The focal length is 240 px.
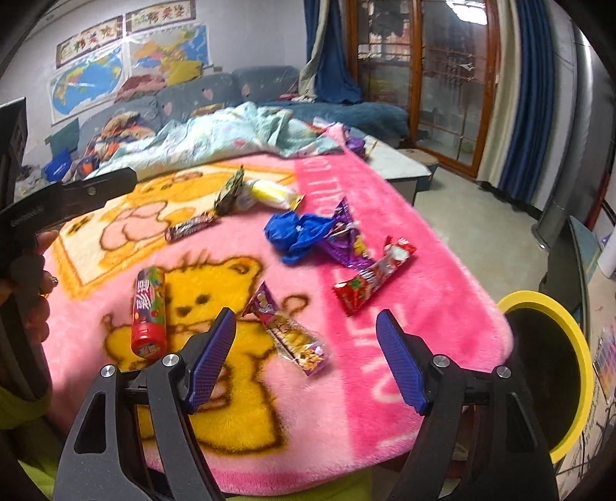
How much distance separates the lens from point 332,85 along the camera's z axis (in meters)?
2.072

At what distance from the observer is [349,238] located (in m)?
0.239

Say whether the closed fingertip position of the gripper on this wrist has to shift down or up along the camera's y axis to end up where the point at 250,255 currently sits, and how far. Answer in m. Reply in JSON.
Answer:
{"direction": "up", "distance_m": 0.033}

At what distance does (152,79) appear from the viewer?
1.652 m

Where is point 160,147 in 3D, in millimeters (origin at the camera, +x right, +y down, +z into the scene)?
(-413, -300, 529)

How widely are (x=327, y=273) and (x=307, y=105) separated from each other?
211.5 cm

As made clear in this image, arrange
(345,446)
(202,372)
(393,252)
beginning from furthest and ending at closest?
(393,252) → (345,446) → (202,372)

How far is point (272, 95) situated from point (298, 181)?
9.039ft

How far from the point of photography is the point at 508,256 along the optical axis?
3.308 feet

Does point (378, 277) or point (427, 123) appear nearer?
point (378, 277)

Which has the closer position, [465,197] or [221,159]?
[221,159]

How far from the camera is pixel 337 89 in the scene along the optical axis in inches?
82.34

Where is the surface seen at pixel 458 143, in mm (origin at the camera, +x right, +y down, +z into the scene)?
(1516, -1080, 1804)

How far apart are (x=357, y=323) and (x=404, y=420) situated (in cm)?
9.2

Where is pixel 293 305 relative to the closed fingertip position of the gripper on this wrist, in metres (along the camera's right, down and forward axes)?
(-0.013, 0.010, 0.080)

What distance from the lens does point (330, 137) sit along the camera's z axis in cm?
51.6

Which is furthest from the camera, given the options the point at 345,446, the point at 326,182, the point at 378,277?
the point at 326,182

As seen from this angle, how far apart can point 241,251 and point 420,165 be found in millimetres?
845

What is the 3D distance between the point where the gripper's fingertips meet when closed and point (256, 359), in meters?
0.074

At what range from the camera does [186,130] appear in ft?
1.860

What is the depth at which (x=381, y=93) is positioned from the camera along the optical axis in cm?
213.6

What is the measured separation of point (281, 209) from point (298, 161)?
0.196 meters

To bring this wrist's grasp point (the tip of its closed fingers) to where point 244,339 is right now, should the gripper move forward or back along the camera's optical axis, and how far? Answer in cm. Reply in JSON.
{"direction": "forward", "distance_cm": 5.4}

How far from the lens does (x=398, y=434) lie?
0.122m

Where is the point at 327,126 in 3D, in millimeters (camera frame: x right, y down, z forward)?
(77, -467, 783)

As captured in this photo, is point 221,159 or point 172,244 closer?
point 172,244

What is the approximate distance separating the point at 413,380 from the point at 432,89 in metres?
2.646
